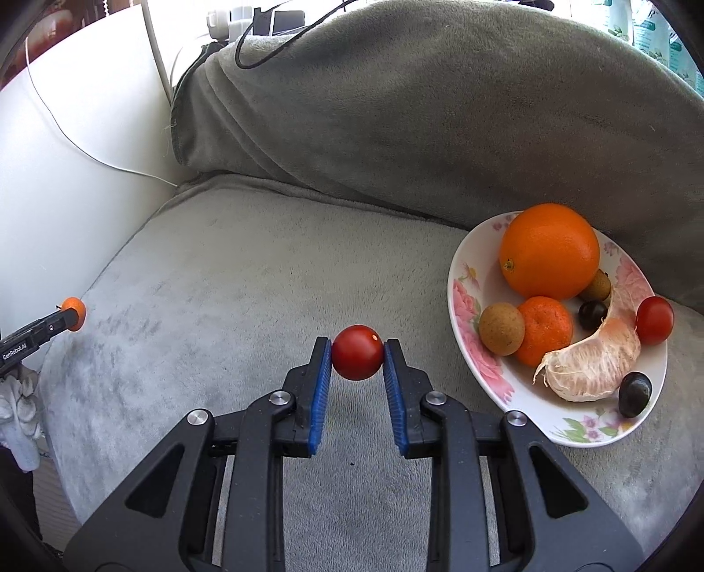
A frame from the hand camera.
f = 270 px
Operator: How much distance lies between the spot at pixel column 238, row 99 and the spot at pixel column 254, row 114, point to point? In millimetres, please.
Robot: Roughly 29 mm.
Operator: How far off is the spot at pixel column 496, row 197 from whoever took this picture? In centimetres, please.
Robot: Roughly 19 cm.
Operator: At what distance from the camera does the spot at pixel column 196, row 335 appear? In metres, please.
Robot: Roughly 0.19 m.
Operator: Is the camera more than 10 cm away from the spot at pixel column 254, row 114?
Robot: Yep.
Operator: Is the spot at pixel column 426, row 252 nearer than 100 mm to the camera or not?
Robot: Nope.
